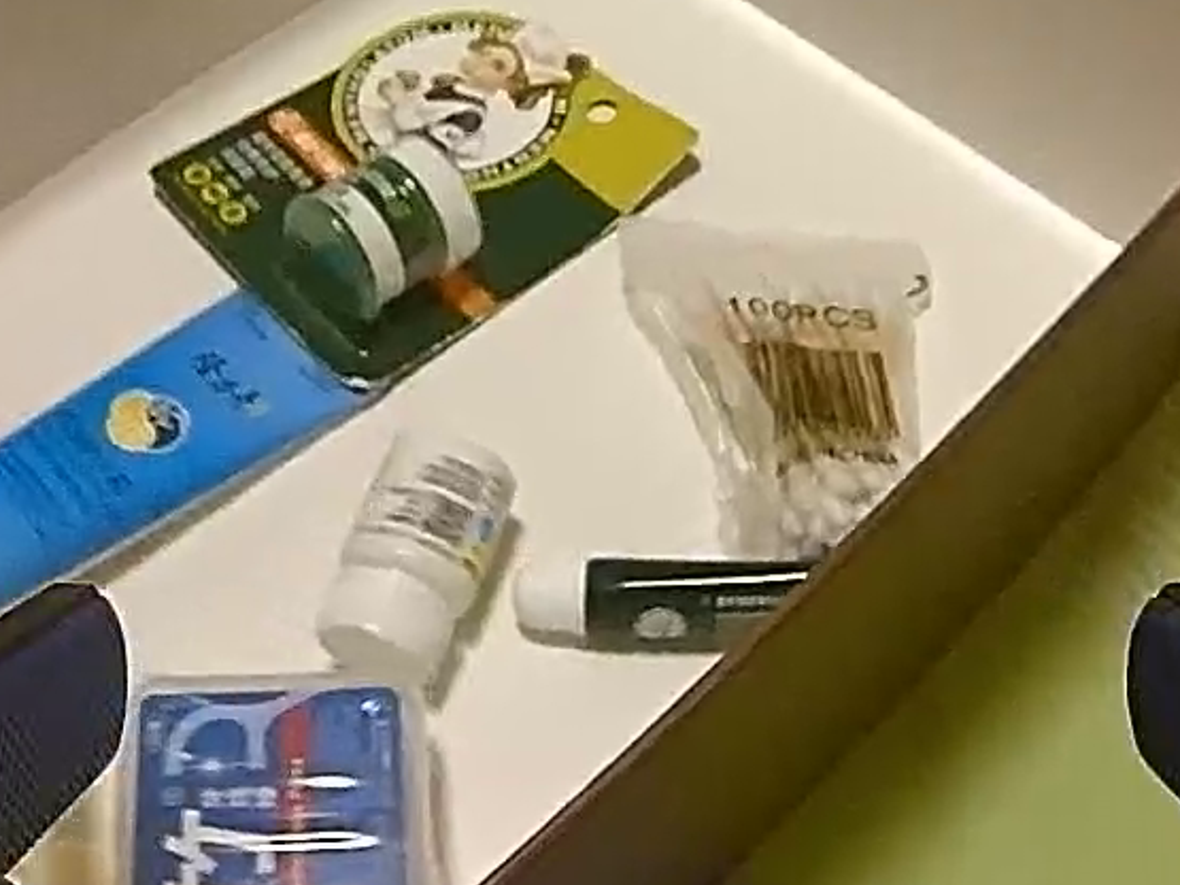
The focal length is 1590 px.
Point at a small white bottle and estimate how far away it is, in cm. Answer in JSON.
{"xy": [432, 524], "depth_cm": 30.7}
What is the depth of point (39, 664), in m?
0.113
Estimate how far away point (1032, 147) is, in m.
0.385
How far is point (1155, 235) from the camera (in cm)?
23.8
